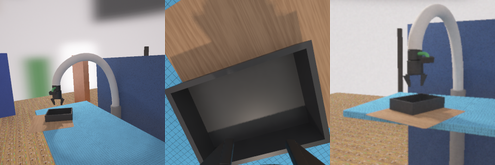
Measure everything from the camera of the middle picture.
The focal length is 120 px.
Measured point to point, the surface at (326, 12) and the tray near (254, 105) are 17.5 cm apart.
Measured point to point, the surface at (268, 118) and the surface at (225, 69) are 12.0 cm apart.
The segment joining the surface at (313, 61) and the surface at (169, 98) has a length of 19.0 cm.
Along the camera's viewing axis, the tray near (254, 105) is 20.9 cm out.
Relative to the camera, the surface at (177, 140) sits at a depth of 22.8 cm.
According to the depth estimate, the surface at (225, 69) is 15.2 cm from the camera.
